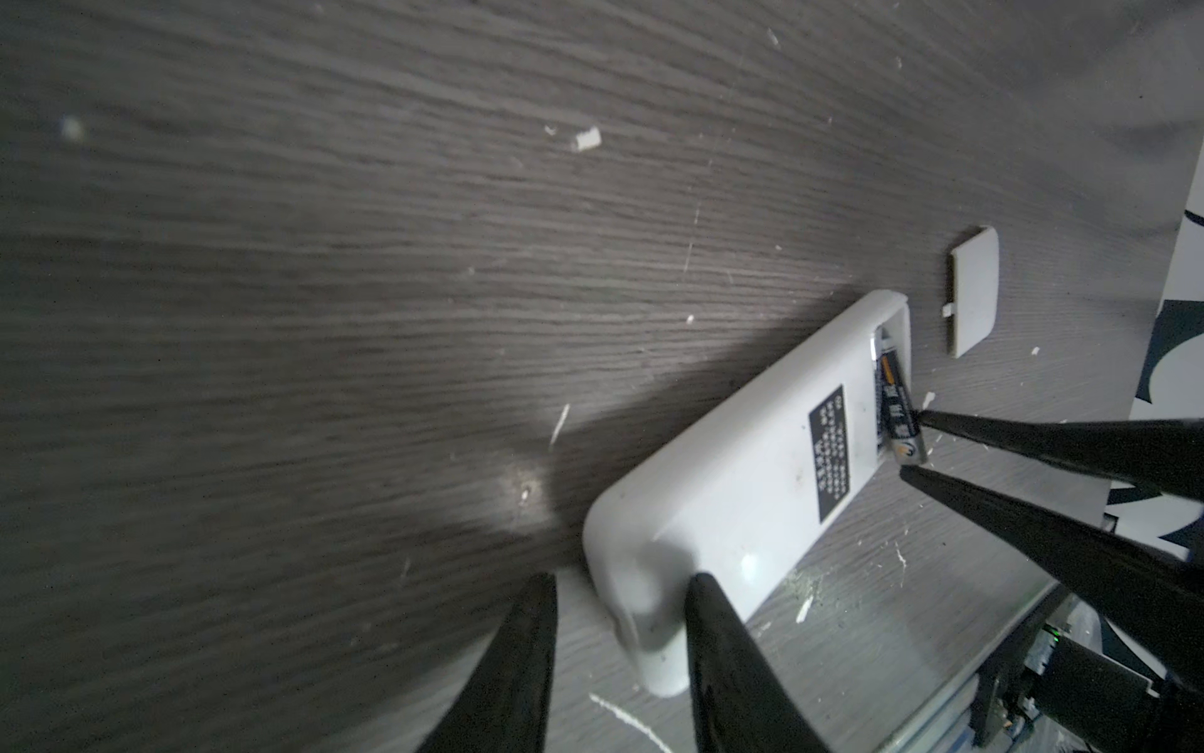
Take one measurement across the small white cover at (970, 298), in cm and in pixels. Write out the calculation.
True size ≈ 5.0 cm
Edge pixels: (966, 351), (975, 234)
Apparent size = √((975 - 966)² + (351 - 234)²) = 117 px
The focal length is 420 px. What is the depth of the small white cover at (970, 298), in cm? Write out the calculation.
Distance = focal length · true size / apparent size = 420 · 5.0 / 117 = 17.9 cm
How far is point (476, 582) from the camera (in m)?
0.091
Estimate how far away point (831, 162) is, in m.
0.127
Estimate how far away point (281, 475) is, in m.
0.070
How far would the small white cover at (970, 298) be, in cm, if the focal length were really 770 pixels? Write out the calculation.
Distance = focal length · true size / apparent size = 770 · 5.0 / 117 = 32.9 cm
